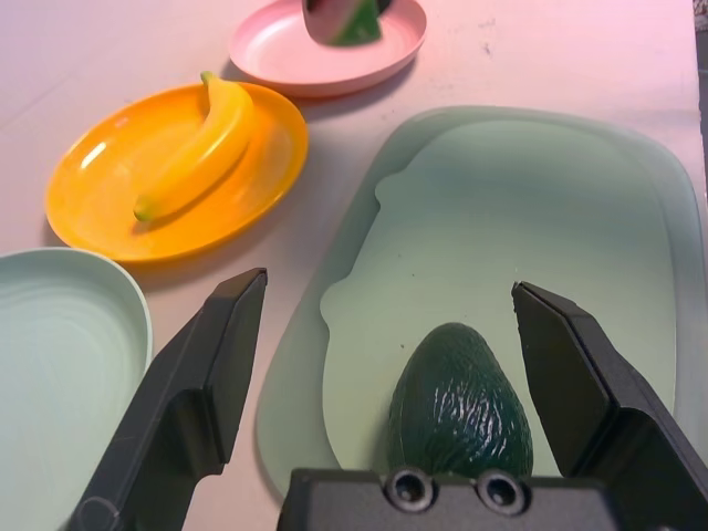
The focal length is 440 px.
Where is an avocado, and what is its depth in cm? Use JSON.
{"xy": [458, 423], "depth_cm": 14.8}
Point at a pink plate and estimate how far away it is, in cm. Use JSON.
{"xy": [271, 47], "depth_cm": 45.2}
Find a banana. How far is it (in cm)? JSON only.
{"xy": [200, 163], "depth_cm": 31.0}
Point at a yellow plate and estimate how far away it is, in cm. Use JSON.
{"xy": [92, 193], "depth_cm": 32.8}
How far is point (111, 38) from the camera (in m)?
0.51
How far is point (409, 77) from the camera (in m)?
0.39
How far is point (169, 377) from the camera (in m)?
0.08
